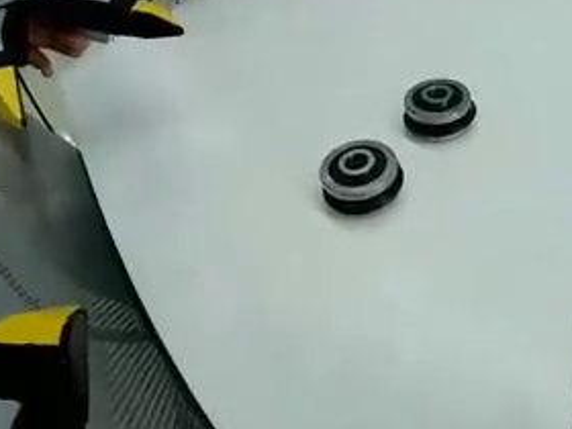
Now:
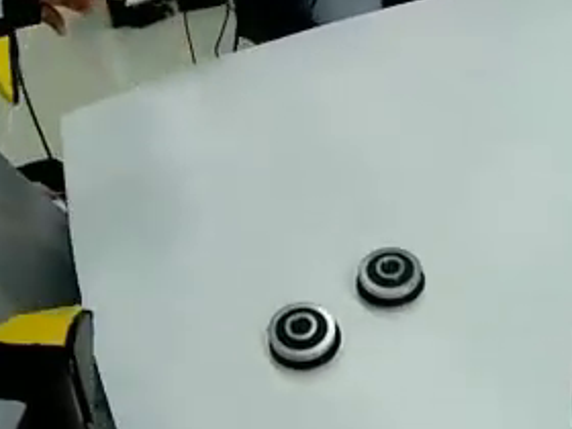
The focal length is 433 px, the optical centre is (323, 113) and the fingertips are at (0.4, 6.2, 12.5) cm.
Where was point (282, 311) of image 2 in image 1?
[335, 151]
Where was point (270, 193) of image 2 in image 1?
[291, 72]
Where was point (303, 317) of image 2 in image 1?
[358, 153]
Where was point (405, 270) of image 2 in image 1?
[453, 96]
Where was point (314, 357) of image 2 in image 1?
[373, 194]
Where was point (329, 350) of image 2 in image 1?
[391, 184]
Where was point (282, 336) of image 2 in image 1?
[337, 174]
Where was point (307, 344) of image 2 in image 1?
[365, 179]
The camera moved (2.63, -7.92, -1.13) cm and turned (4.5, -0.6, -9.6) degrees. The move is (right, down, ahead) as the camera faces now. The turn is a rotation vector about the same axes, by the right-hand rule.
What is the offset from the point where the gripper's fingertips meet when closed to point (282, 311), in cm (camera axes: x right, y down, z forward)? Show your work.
In image 1: (335, 151)
Lens distortion: too large to triangulate
Estimated depth ≈ 24.7 cm
Right of the camera ≈ -2.5 cm
Down from the camera ≈ 12.2 cm
Offset = (right, down, depth) − fingertips = (-2.5, 12.2, 24.7) − (0.4, 6.2, 12.5) = (-2.9, 6.0, 12.2) cm
If I closed now, would that point be between the fingertips? no
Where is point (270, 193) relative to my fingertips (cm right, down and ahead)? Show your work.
In image 1: (291, 72)
Lens distortion: small
Corrected for the turn = (291, 72) rotated by (-4.5, 0.6, 9.6) degrees = (300, 102)
Parallax in y = 102 − 193 = -91 px
Pixels from centre = 102 − 113 = -11 px
Depth = (focal length × move down − pixels from centre × move ahead) / parallax = (433 × (-7.92) − (-11) × (-1.13)) / (-91) = (-3429.36 − 12.43) / (-91) = -3441.79 / (-91) = 37.8 cm
Right of the camera = (x − centre x) × depth / focal length = (270 − 323) × 37.8 / 433 = -4.6 cm
Down from the camera = (y − centre y) × depth / focal length = (193 − 113) × 37.8 / 433 = 7.0 cm
Offset = (right, down, depth) − fingertips = (-4.6, 7.0, 37.8) − (0.4, 6.2, 12.5) = (-5.0, 0.8, 25.3) cm
If I closed now, would that point be between the fingertips? no
